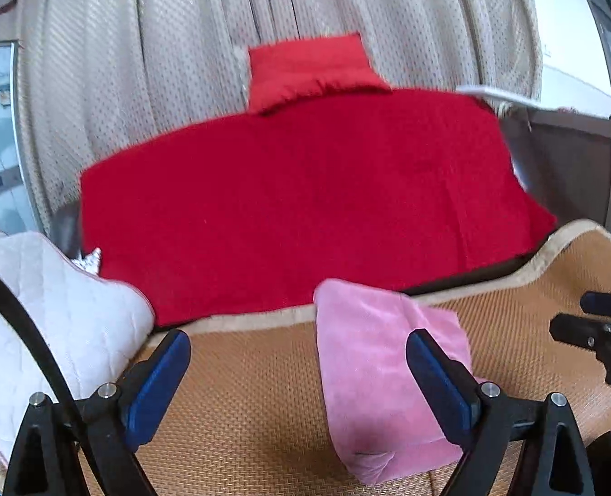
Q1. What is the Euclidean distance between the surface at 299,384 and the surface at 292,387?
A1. approx. 0.5 in

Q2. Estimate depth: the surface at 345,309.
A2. approx. 16.1 in

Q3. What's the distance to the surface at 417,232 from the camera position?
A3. approx. 23.7 in

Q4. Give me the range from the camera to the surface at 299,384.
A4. approx. 15.7 in

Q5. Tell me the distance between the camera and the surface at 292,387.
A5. approx. 15.5 in

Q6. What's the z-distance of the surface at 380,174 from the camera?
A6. approx. 24.8 in

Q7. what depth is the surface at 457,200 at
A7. approx. 23.9 in

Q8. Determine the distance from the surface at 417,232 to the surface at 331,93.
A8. approx. 16.5 in

